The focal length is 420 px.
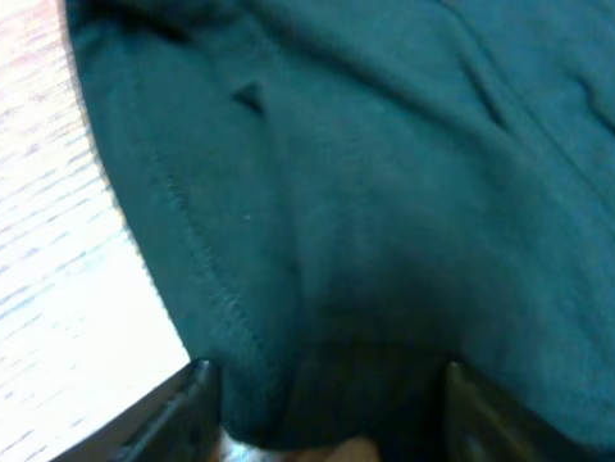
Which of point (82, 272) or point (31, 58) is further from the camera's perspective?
point (31, 58)

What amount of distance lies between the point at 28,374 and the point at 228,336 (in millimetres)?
50

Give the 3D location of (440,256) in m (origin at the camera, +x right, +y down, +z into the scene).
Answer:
(0.035, 0.006, 0.106)

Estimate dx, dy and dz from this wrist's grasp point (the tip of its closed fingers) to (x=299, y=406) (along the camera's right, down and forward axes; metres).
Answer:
(-0.006, 0.006, 0.001)

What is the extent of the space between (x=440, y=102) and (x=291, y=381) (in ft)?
0.282

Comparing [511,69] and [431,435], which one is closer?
[431,435]

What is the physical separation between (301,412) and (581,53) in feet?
0.442

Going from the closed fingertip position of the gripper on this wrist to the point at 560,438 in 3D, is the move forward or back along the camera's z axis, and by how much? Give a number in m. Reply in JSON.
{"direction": "back", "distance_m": 0.037}

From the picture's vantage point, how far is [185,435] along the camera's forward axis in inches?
3.10

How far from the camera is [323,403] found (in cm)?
9.6

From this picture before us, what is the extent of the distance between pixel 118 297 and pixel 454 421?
0.282 feet

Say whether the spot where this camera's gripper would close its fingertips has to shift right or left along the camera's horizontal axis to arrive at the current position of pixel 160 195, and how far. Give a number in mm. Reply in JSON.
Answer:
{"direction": "left", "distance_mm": 44}

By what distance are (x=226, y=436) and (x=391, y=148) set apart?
0.084 m

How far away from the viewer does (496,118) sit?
0.392ft

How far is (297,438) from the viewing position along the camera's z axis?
9.5 cm

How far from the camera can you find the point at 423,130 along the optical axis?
117 mm

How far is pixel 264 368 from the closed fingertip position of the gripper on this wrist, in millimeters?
15

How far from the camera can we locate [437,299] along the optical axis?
0.103m

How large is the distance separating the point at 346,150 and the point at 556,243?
62 mm

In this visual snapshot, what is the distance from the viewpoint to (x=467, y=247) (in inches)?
4.23

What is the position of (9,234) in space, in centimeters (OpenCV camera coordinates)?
(-8.0, 0.1, 11.5)

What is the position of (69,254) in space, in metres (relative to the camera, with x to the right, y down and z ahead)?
(-0.063, 0.006, 0.113)

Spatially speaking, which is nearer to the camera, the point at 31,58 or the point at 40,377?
the point at 40,377

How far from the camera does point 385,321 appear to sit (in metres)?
0.102

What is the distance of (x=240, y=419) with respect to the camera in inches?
3.76
